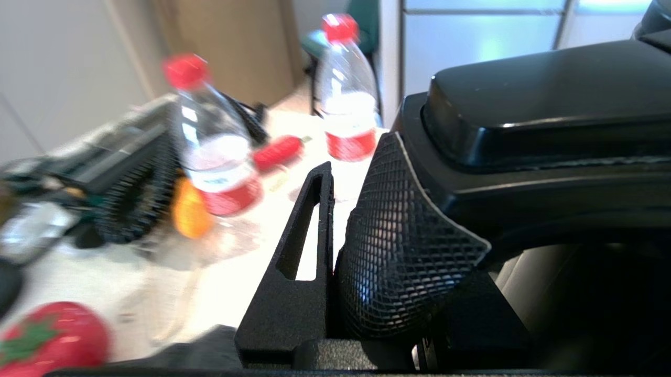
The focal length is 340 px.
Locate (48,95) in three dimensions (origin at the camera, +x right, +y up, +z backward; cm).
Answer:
(-112.8, 38.6, -132.4)

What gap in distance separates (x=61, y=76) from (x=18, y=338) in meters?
1.515

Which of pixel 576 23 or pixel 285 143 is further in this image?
pixel 576 23

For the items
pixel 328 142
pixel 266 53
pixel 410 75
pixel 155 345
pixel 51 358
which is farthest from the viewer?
pixel 266 53

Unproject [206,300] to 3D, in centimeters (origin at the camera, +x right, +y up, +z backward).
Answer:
(-12.9, -10.8, -33.9)

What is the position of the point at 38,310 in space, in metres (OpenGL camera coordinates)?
(-0.232, -0.092, -0.263)

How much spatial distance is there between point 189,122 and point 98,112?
1.559 meters

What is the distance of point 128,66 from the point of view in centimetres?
156.7

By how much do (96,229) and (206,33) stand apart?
1.916 metres

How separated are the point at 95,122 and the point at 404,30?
149.6cm

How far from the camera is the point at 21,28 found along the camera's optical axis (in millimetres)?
1205

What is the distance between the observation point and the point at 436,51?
162.2 centimetres

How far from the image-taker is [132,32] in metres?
1.673

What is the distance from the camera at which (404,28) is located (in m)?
1.646

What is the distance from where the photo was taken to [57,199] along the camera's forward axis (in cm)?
42.8

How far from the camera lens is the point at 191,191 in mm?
405

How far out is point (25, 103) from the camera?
1.269m

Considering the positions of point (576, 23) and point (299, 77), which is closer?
point (576, 23)

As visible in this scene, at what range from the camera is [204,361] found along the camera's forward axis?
0.269m

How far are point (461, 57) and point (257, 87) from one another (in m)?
1.438

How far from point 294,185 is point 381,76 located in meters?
1.521

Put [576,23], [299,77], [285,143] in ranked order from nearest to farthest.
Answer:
[285,143], [576,23], [299,77]

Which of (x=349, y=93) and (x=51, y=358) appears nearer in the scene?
(x=51, y=358)
